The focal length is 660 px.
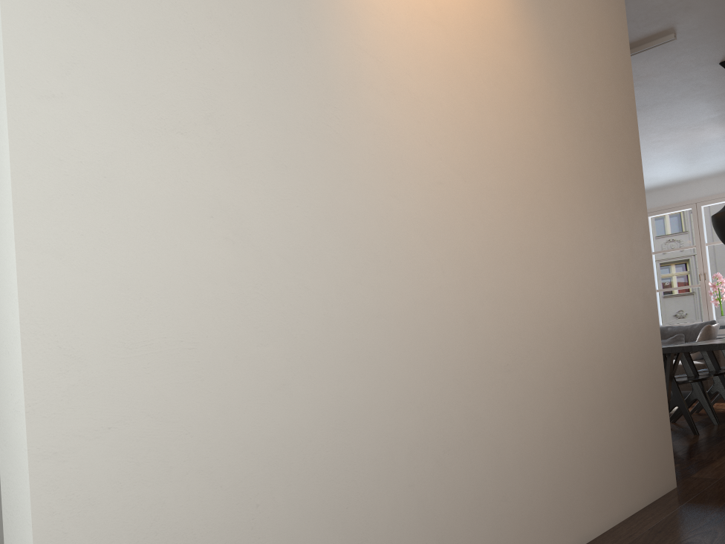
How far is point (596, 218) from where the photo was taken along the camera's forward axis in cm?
295

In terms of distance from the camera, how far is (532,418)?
2.30m

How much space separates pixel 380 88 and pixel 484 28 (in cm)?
72

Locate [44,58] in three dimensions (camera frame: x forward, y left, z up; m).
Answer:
(1.21, 0.57, 0.38)

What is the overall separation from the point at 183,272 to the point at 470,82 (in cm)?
136

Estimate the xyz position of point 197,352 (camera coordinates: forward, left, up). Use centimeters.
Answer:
(134, 34, -17)

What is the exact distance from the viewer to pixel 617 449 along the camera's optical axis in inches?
110

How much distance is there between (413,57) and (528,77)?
0.76 metres

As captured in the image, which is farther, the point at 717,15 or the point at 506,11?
the point at 717,15

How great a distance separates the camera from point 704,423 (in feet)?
17.8

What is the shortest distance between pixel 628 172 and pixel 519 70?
1058 mm

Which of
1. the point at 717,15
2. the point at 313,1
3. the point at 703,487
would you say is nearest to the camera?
the point at 313,1

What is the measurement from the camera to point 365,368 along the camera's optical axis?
5.58ft

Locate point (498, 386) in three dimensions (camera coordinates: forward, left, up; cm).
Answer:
(216, -45, -38)

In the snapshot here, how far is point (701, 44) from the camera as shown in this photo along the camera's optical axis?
4788mm

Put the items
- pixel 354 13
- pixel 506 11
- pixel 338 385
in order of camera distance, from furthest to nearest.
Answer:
pixel 506 11 > pixel 354 13 > pixel 338 385

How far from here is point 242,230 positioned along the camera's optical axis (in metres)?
1.48

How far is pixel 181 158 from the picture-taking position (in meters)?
1.39

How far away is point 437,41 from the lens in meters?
2.18

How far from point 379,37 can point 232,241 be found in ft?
2.80

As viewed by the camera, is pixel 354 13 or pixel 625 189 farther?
pixel 625 189

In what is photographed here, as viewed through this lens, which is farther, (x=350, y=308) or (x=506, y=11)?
(x=506, y=11)

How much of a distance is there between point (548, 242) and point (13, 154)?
195 centimetres
